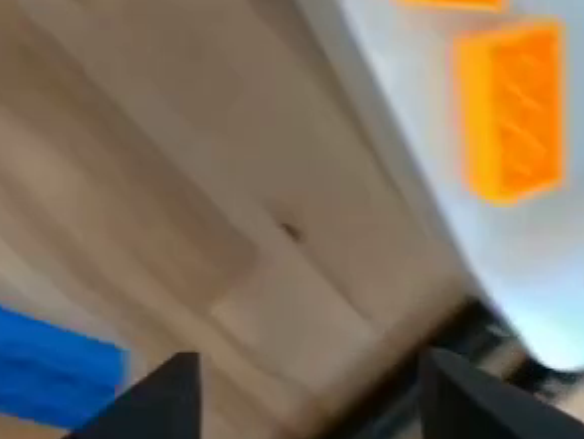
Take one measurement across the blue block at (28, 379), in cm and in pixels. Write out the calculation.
True span ~ 3.7 cm
Opposite edges: (18, 416), (45, 321)
Span in pixels = sqrt((45 - 18)**2 + (416 - 321)**2) = 99 px
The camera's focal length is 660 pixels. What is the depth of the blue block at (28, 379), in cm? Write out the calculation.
Distance = focal length * true span / span in pixels = 660 * 3.7 / 99 = 24.7 cm
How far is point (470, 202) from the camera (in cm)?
28.2
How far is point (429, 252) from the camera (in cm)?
29.5
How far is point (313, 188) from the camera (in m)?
0.267
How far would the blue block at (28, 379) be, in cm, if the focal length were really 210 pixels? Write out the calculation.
Distance = focal length * true span / span in pixels = 210 * 3.7 / 99 = 7.8 cm
